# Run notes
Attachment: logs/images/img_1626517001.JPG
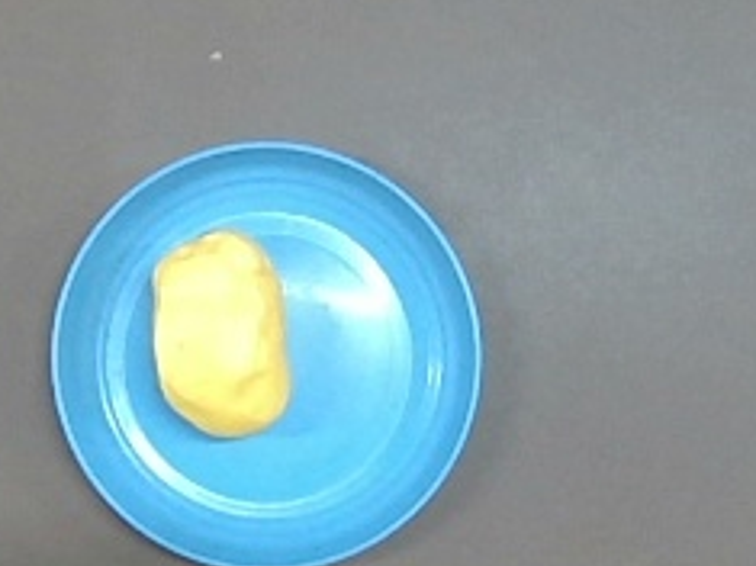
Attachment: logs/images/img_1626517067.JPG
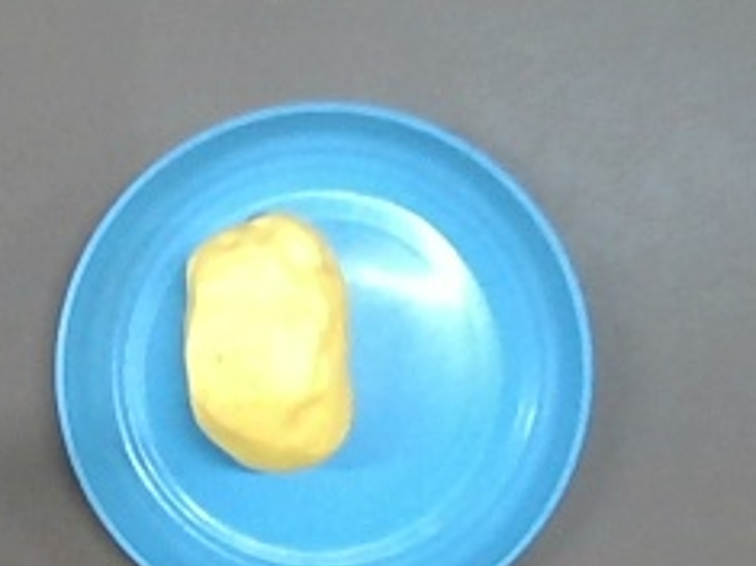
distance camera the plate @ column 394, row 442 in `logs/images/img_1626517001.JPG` Its depth is about 58.3 centimeters.
